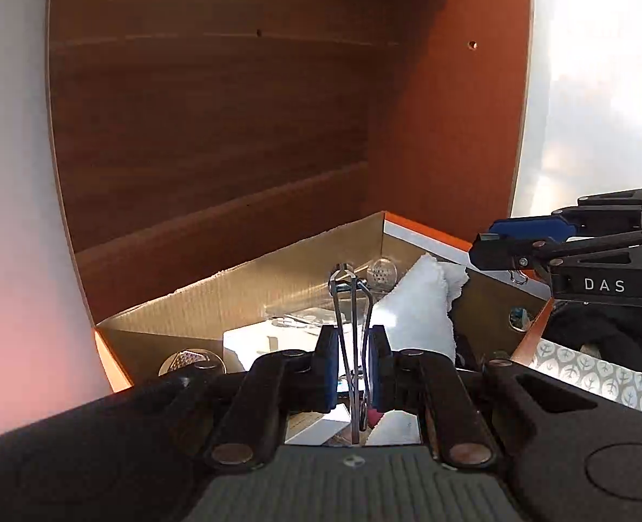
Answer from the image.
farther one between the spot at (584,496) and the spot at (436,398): The spot at (436,398).
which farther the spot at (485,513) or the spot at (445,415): The spot at (445,415).
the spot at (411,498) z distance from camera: 5 centimeters.
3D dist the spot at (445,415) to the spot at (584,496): 3 centimeters.
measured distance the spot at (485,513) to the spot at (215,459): 4 centimeters.
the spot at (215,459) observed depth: 6 centimeters.
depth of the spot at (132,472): 5 centimeters.
